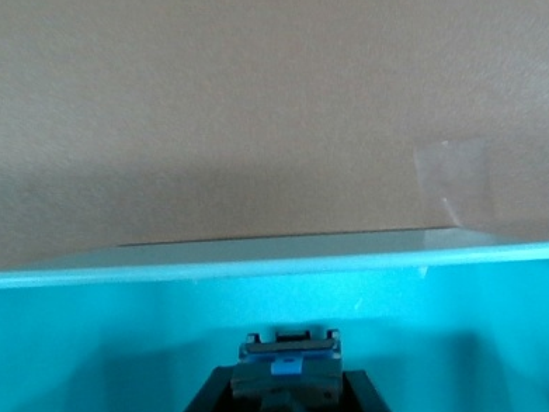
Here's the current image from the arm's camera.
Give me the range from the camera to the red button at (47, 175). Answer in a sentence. I can't tell, because I don't see any red button.
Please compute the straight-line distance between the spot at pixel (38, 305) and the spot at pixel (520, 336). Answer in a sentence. That's roughly 5.4 inches.
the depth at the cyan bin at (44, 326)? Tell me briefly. Roughly 6.4 inches.
